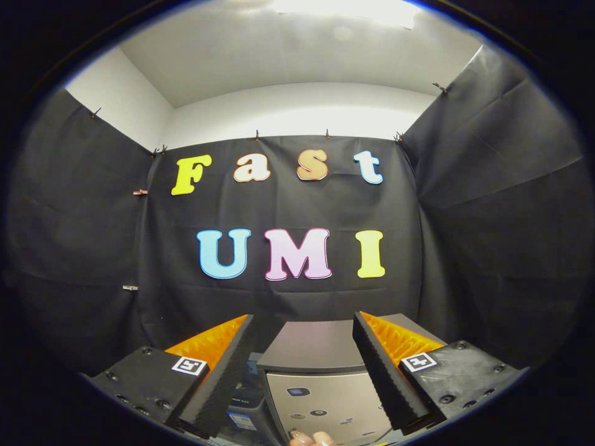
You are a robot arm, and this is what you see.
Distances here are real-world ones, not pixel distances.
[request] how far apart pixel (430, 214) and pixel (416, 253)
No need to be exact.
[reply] about 0.28 metres
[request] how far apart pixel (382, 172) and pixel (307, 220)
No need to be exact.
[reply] about 0.65 metres
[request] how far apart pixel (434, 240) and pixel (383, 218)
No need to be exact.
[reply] about 0.35 metres
